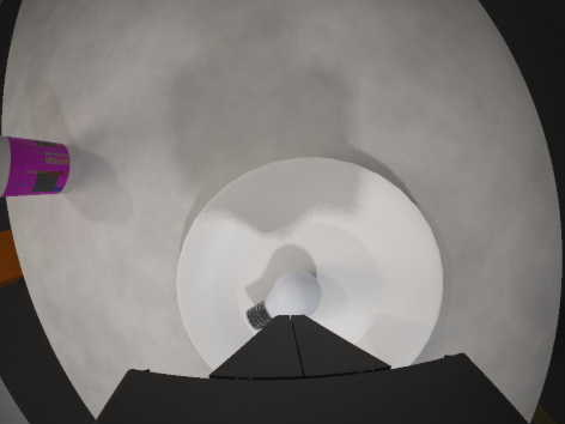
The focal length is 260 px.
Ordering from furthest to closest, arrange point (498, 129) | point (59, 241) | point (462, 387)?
point (59, 241), point (498, 129), point (462, 387)

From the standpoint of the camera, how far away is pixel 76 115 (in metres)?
0.200

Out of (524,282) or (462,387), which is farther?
(524,282)

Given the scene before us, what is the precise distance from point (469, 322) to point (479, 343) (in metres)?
0.030

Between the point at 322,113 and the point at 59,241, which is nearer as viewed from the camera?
the point at 322,113

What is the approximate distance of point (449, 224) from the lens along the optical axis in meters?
0.168

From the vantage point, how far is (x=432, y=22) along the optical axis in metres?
0.159

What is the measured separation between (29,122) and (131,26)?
0.637 feet

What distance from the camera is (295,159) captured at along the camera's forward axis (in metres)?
0.157

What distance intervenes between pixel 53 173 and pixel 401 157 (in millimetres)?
290

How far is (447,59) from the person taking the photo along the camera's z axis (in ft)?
0.525

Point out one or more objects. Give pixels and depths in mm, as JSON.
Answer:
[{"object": "plate", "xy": [323, 238], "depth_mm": 175}, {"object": "bottle", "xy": [12, 167], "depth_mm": 121}, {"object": "bulb", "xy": [287, 298], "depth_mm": 148}]

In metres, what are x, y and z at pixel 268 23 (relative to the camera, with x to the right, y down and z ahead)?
(-0.009, -0.157, 0.175)

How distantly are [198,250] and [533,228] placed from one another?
0.945 feet

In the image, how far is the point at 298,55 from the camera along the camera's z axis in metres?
0.174

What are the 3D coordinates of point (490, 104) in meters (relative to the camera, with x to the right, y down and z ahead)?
(0.176, -0.096, 0.158)

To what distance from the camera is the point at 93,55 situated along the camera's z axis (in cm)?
19.5

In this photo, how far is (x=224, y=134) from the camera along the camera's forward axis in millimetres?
183
